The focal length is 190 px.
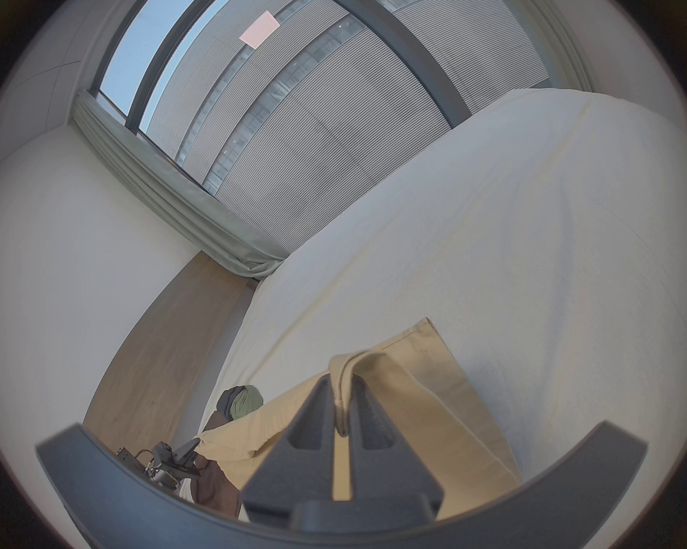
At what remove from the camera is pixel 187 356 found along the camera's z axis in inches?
28.68

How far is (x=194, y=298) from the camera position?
90.3cm

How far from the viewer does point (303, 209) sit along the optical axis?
1.114 metres

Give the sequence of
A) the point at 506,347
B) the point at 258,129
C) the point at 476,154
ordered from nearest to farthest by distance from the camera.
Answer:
the point at 506,347
the point at 476,154
the point at 258,129

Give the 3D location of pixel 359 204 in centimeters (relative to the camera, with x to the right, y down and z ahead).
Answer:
(7.6, -33.3, 87.5)

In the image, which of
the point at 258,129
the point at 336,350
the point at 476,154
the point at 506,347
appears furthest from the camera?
the point at 258,129

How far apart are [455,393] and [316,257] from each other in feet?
2.274

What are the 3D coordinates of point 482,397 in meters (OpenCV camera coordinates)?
(0.146, 0.127, 0.151)

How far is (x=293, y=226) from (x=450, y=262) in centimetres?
105.2

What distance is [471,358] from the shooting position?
0.186 metres

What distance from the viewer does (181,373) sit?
0.667 m

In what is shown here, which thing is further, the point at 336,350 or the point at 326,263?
the point at 326,263

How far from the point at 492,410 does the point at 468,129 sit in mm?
905

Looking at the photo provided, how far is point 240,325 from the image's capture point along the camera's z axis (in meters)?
1.044

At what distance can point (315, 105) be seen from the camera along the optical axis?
0.775 meters

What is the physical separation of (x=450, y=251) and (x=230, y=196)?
4.047ft

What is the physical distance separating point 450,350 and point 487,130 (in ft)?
2.380

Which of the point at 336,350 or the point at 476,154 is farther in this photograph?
the point at 476,154

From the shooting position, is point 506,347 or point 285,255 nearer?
point 506,347

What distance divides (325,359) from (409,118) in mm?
1141

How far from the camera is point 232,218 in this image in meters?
1.025

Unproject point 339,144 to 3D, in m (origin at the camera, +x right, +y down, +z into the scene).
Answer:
(-0.021, -0.690, 0.899)

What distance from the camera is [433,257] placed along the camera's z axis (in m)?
0.332
